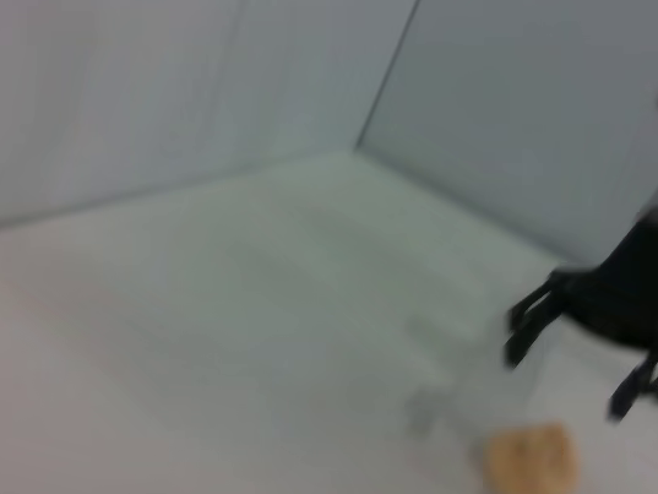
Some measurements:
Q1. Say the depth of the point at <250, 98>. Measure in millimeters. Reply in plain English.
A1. The range from the camera to the point at <250, 98> is 720 mm.

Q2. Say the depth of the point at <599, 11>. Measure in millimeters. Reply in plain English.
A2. The range from the camera to the point at <599, 11> is 873 mm.

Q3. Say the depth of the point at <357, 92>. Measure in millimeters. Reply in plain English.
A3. The range from the camera to the point at <357, 92> is 931 mm.

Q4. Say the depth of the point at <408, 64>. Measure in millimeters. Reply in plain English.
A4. The range from the camera to the point at <408, 64> is 998 mm.

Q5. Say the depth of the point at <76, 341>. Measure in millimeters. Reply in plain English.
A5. The range from the camera to the point at <76, 341> is 475 mm.

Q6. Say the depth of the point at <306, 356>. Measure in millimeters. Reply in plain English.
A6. The range from the camera to the point at <306, 356> is 561 mm.

